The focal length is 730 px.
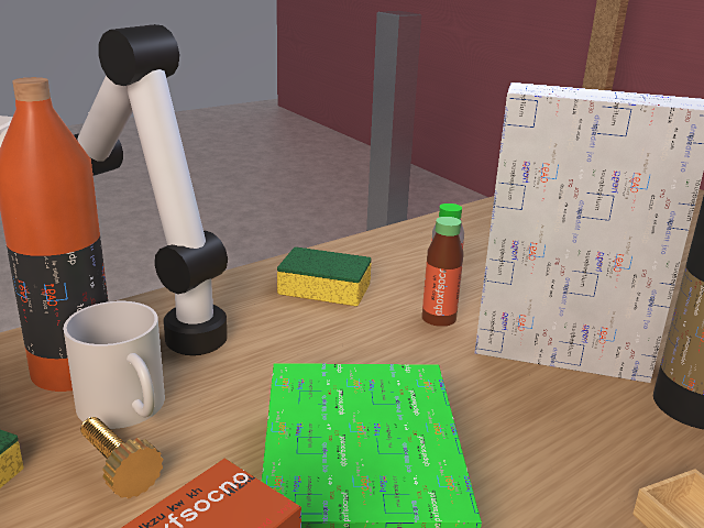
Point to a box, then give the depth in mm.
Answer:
[589,227], 756 mm

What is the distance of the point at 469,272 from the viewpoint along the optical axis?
105.3cm

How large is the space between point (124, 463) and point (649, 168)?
558 millimetres

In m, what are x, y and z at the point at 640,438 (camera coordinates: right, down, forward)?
(0.286, 0.173, 0.720)

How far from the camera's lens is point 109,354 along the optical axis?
2.197ft

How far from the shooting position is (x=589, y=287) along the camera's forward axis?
782mm

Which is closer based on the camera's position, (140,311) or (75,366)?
(75,366)

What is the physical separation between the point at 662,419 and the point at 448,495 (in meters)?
0.31

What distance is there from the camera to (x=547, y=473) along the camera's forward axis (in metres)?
0.67

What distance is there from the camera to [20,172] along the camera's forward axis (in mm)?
657

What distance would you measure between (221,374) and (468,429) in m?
0.27

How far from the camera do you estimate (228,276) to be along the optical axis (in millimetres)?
1012

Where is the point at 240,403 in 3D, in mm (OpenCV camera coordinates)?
(-115, 143, 749)

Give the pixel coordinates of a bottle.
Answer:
[48,229]

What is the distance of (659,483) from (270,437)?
0.33 meters

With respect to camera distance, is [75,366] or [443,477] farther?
[75,366]

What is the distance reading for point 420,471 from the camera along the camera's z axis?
579 mm

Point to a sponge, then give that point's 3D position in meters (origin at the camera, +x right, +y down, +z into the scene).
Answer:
[325, 276], at (-0.035, 0.016, 0.938)

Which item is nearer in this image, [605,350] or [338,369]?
[338,369]

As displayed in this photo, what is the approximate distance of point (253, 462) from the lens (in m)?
0.67
